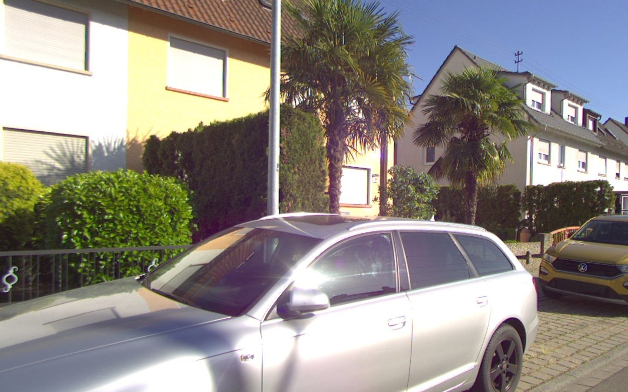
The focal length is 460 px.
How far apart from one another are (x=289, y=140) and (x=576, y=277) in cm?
511

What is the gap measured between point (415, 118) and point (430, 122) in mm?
4364

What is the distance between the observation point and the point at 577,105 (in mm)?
29334

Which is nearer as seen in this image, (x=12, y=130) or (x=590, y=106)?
(x=12, y=130)

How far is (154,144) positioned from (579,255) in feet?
29.0

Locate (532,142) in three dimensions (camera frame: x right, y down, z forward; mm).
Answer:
(11563, -2736, 23789)

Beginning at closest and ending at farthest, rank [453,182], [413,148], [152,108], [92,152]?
[92,152], [152,108], [453,182], [413,148]

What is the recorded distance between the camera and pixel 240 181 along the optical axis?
7054 millimetres

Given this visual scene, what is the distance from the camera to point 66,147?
413 inches

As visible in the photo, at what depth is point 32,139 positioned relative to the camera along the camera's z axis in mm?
10078

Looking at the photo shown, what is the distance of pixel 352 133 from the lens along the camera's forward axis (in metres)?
10.8

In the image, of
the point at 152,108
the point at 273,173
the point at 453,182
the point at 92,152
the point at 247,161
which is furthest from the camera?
the point at 453,182

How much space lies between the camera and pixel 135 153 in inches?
445

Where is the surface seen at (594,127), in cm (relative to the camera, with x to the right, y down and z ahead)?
(1972, -463, 3152)

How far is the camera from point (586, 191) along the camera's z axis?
52.1 ft

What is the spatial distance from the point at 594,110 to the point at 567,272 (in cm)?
2937

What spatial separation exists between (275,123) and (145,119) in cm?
636

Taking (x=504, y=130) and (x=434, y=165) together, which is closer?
(x=504, y=130)

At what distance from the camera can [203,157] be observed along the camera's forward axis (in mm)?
8311

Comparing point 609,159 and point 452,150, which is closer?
point 452,150

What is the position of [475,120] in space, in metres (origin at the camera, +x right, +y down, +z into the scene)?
(4.48, -2.02, 12.62)

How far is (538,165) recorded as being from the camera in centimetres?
2428

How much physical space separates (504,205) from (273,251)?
17526 millimetres
